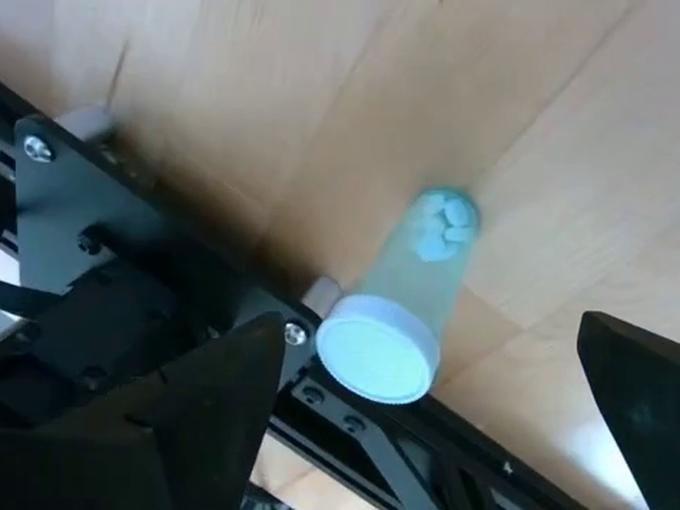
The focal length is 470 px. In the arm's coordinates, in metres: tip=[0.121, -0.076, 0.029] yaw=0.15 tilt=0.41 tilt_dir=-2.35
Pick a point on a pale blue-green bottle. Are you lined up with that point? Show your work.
Pale blue-green bottle: pixel (397, 317)
Going straight down, the gripper lands at: (429, 337)
Error right in the picture ≈ -0.005 m
Error up in the picture ≈ 0.013 m
Picture right, in the arm's axes = (cos(yaw), sin(yaw)) = (cos(0.15), sin(0.15)) = (0.989, 0.149)
Picture up, in the arm's axes = (-sin(yaw), cos(yaw)) = (-0.149, 0.989)
Move = error right × picture right + error up × picture up = -0.005 × (0.989, 0.149) + 0.013 × (-0.149, 0.989) = (-0.007, 0.012) m
New position = tip + move = (0.121, -0.076) + (-0.007, 0.012) = (0.114, -0.064) m
Length of the move = √((-0.007)² + 0.012²) = 0.014 m
Lined up (within 0.02 m)? 0.014 < 0.02, so yes
